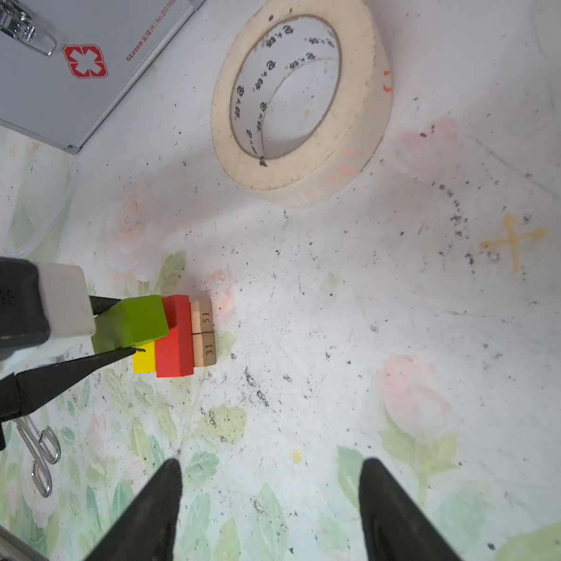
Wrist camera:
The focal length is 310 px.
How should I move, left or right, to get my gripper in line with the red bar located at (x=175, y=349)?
left

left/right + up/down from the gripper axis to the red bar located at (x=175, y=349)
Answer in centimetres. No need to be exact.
left by 7 centimetres and down by 6 centimetres

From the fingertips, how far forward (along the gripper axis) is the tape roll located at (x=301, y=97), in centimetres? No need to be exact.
20 centimetres

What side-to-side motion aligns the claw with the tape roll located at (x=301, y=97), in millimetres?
right by 24 millimetres

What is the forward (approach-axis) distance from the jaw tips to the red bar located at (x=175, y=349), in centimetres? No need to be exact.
14 centimetres

